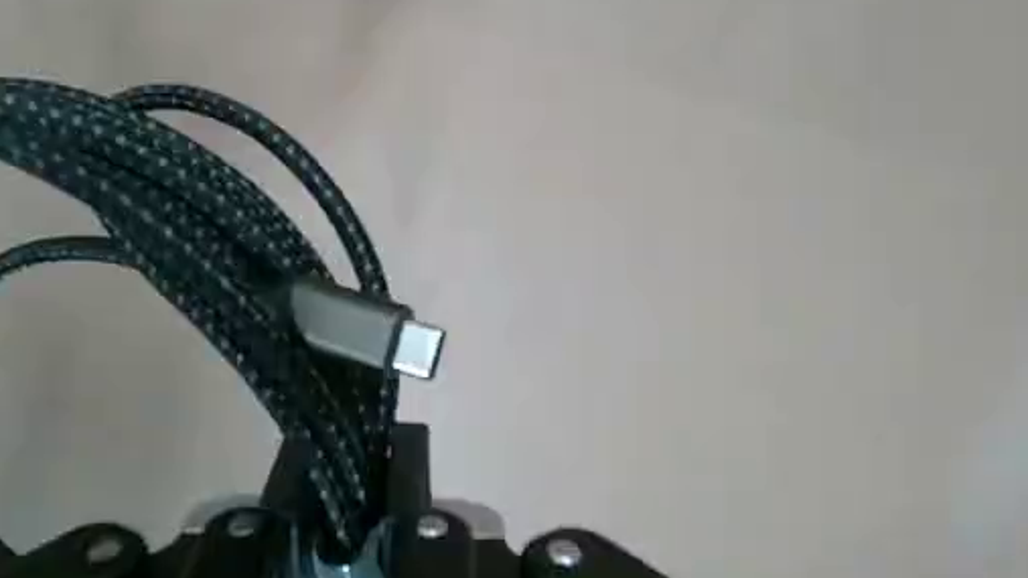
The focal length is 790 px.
the silver plug depth value	12 cm
the silver plug_width	1 cm
